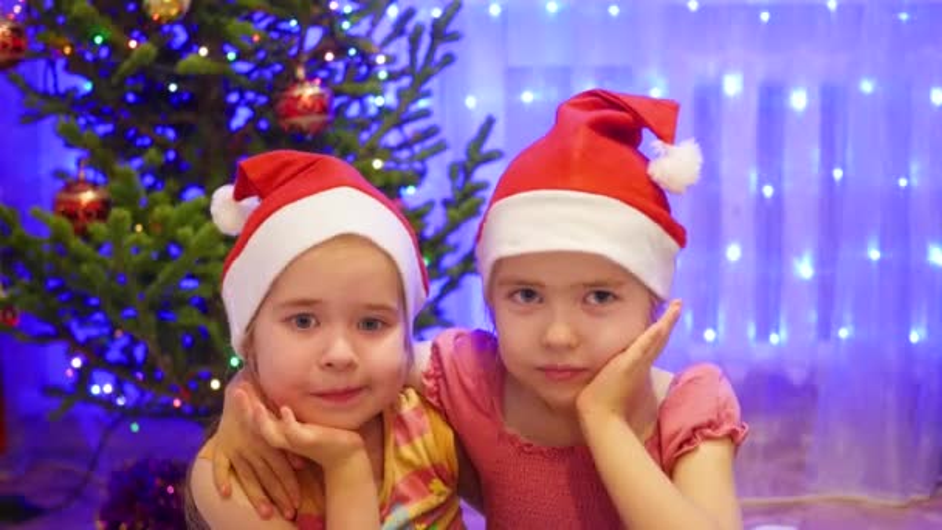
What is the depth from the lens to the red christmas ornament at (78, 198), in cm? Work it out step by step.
Edge pixels: (81, 160), (83, 235)
Actual size across the line of sight ≈ 16.2 cm
Size in the image = √((83 - 81)² + (235 - 160)²) = 75 px
Focal length ≈ 970 px
Distance = focal length · actual size / size in the image = 970 · 16.2 / 75 = 209.5 cm
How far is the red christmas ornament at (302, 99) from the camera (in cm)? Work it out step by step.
Edge pixels: (301, 65), (301, 133)
Actual size across the line of sight ≈ 14.9 cm
Size in the image = 133 - 65 = 68 px
Distance = focal length · actual size / size in the image = 970 · 14.9 / 68 = 212.5 cm
